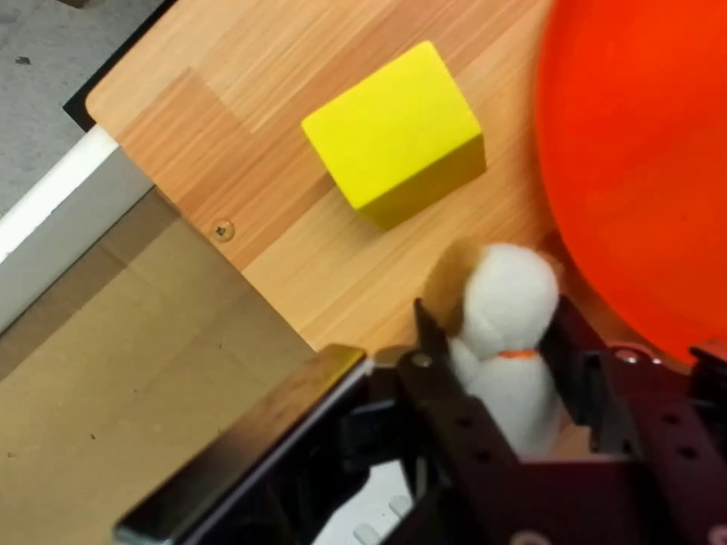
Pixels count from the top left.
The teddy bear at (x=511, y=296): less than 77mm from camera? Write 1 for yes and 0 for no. 0
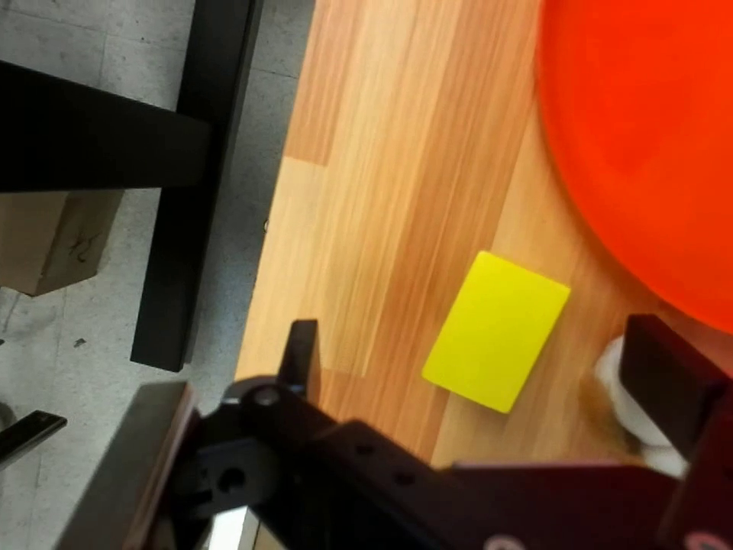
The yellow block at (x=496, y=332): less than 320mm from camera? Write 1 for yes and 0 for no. 1
